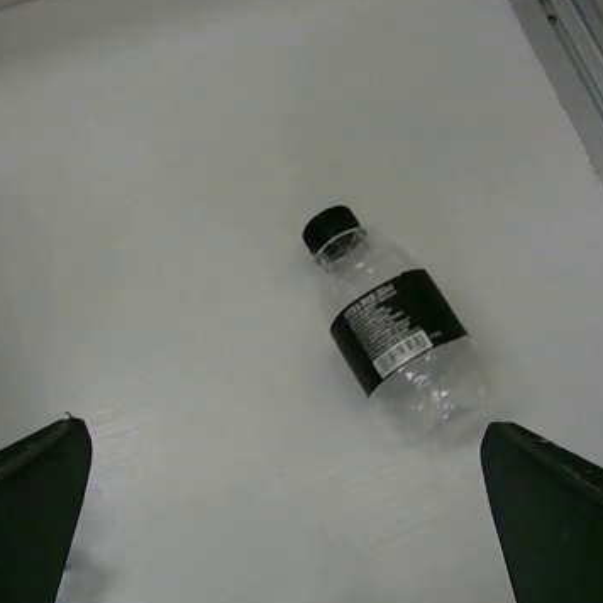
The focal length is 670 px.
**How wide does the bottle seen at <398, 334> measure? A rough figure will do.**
Approximately 57mm.

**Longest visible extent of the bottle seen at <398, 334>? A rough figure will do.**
I'd put the bottle seen at <398, 334> at 148mm.

